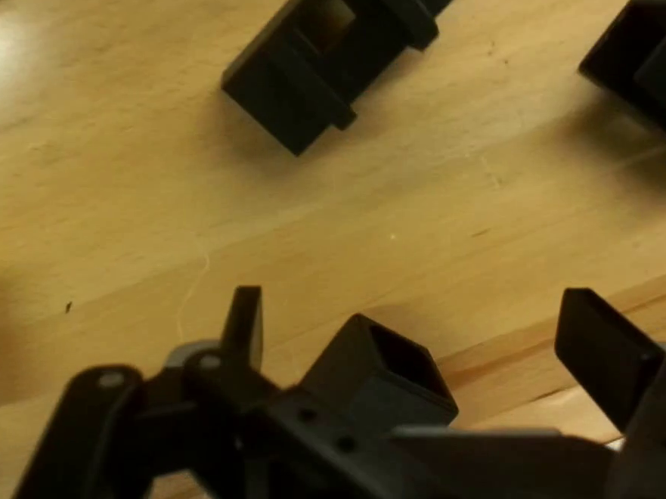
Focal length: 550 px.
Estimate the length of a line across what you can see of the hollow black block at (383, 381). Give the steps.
Actual size ≈ 6.1 cm
Edge pixels: (326, 348), (450, 421)
Size in pixels = √((450 - 326)² + (421 - 348)²) = 144 px
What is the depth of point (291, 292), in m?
0.244
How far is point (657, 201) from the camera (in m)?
0.243
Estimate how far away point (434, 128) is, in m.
0.219
